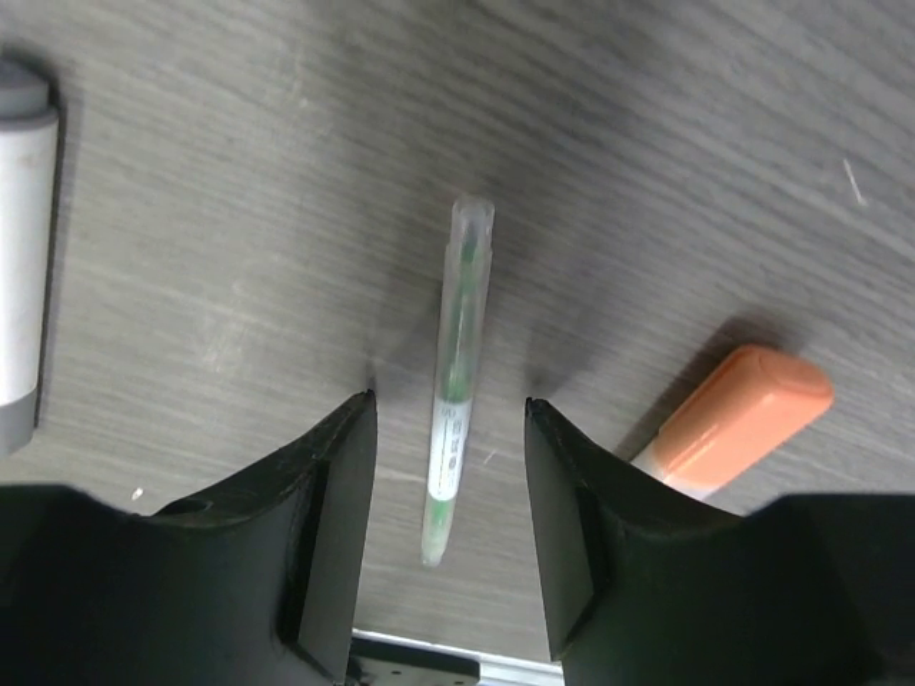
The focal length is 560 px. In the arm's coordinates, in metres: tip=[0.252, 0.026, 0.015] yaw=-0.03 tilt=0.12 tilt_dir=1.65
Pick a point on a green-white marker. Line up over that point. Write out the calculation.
Green-white marker: pixel (468, 256)
Going straight down, the gripper lands at: (449, 409)
Gap right in the picture ≈ 0.005 m
Gap up in the picture ≈ 0.048 m
Picture right, in the arm's axes = (cos(yaw), sin(yaw)) = (cos(-0.03), sin(-0.03)) = (1.000, -0.030)
Picture up, in the arm's axes = (-sin(yaw), cos(yaw)) = (0.030, 1.000)
Move = gap right × picture right + gap up × picture up = 0.005 × (1.000, -0.030) + 0.048 × (0.030, 1.000) = (0.006, 0.048) m
New position = tip + move = (0.252, 0.026) + (0.006, 0.048) = (0.258, 0.074) m
Distance to move = √(0.006² + 0.048²) = 0.048 m
Already lined up (within 0.02 m)? 0.048 ≥ 0.02, so no
